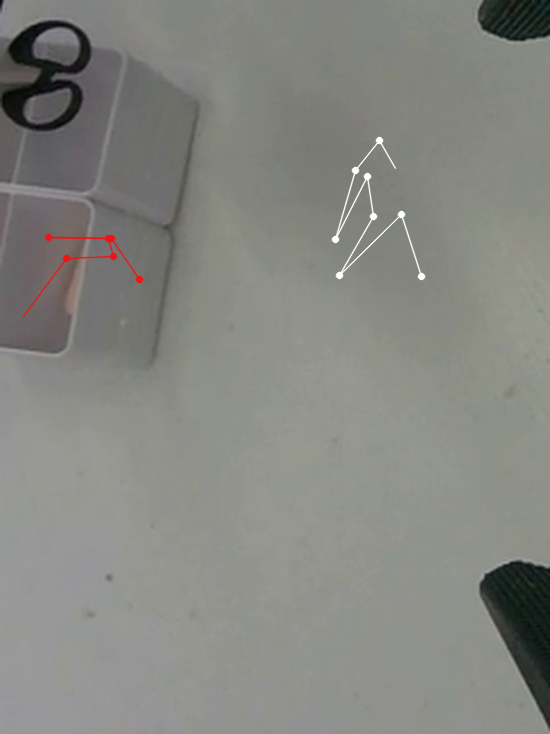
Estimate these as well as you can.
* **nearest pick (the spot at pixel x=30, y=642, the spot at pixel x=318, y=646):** The spot at pixel x=318, y=646
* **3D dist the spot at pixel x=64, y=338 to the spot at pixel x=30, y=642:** 19.9 centimeters
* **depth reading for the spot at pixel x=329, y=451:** 49.5 centimeters
